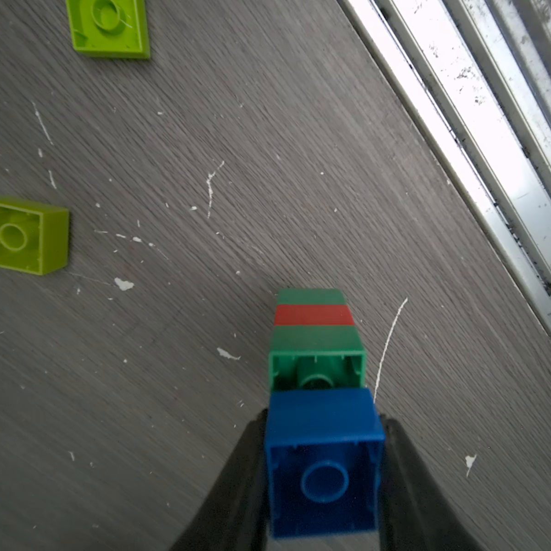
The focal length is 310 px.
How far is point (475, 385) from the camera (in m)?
0.226
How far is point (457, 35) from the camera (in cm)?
17.0
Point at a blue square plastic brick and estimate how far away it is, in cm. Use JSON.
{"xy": [324, 435], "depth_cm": 8.0}
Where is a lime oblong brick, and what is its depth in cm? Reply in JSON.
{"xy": [21, 230], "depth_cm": 16.3}
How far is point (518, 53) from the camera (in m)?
0.173
